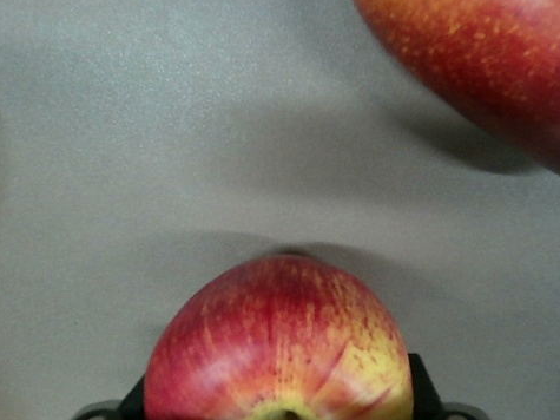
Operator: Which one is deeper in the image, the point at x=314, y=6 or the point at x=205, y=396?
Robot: point at x=314, y=6
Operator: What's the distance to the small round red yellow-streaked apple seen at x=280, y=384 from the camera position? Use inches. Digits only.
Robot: 4.1
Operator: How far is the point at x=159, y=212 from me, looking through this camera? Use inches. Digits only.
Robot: 6.5
